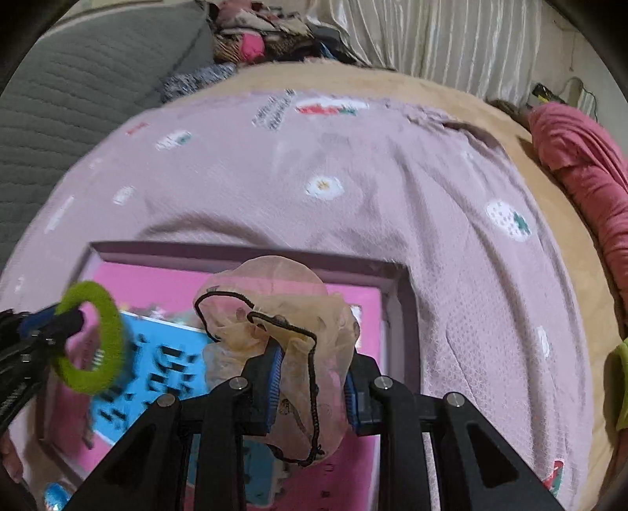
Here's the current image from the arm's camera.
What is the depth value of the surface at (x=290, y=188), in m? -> 0.227 m
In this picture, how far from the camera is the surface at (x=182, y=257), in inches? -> 7.0 in
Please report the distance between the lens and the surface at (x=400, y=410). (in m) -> 0.061 m
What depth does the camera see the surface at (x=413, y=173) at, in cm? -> 23.8 cm
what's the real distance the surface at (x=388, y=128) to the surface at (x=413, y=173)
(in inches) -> 5.7 in
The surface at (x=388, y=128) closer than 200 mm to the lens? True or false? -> false
